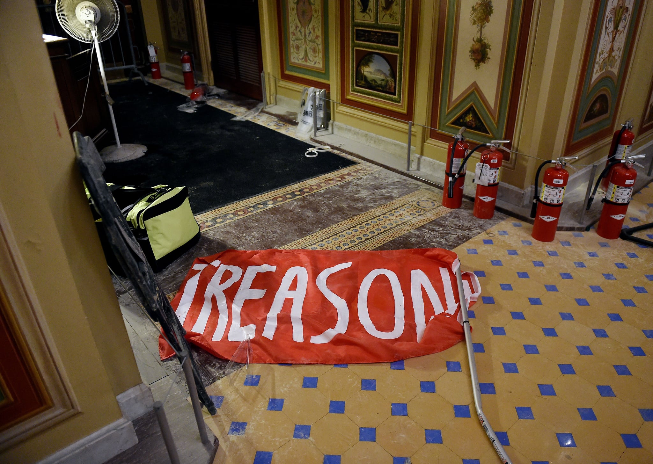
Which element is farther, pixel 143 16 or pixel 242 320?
pixel 143 16

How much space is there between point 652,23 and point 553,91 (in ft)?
6.03

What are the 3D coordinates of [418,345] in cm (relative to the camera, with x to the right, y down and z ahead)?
(61, 75, 333)

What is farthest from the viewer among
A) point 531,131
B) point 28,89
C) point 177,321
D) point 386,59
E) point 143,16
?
point 143,16

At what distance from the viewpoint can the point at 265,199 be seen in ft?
18.2

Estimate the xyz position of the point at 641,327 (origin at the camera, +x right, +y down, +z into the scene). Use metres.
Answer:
(2.20, 0.67, 3.52)

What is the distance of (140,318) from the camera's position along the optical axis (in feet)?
12.1

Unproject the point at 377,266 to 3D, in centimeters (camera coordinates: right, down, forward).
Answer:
(42, 28, 414)

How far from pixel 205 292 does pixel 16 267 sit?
1.90m

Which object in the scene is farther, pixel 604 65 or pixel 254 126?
pixel 254 126

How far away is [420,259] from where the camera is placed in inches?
166

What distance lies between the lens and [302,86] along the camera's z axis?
313 inches

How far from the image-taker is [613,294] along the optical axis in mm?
3869

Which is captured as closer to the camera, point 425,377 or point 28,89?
point 28,89

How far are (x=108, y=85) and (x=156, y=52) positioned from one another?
4.10ft

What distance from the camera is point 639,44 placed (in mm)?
5426

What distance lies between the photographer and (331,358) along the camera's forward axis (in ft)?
10.8

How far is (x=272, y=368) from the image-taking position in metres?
3.25

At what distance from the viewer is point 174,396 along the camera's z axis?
295 cm

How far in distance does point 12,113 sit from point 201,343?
6.38 ft

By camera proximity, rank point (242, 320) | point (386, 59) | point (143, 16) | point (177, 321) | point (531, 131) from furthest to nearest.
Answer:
1. point (143, 16)
2. point (386, 59)
3. point (531, 131)
4. point (242, 320)
5. point (177, 321)

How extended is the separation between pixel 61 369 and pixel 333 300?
6.39 feet

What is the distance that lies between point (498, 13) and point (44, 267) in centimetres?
444
